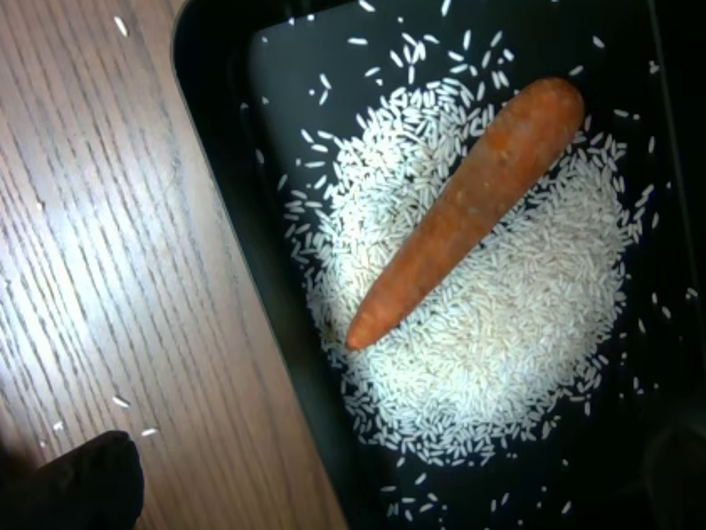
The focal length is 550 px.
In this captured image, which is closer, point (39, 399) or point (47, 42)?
point (47, 42)

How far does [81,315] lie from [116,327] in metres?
0.014

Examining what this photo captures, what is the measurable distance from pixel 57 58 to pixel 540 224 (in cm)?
19.6

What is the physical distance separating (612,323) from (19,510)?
0.230m

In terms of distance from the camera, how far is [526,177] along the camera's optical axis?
0.642ft

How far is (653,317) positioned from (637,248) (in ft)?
0.112

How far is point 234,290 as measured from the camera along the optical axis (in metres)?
0.230

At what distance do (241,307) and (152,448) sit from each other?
0.256 feet

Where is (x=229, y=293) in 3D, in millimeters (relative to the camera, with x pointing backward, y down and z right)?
(-231, 12, -51)

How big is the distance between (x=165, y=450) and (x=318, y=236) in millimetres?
120

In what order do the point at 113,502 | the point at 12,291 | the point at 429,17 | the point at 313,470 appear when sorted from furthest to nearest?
the point at 313,470 → the point at 12,291 → the point at 429,17 → the point at 113,502

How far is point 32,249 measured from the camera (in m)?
0.223

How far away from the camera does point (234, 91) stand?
0.682 feet

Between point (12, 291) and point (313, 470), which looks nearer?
point (12, 291)

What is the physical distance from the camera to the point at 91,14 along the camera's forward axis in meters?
0.203

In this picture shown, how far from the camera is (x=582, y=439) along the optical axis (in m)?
0.250

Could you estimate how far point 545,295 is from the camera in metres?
0.231

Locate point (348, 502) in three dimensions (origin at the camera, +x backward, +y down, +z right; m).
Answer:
(-0.240, 0.104, -0.001)

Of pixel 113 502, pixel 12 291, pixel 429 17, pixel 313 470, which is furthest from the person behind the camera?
pixel 313 470

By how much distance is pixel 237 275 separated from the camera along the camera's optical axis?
229mm

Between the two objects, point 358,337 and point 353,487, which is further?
point 353,487

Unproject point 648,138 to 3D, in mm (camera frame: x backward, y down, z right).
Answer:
(-217, -52, 122)

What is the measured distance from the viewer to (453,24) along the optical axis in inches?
8.05
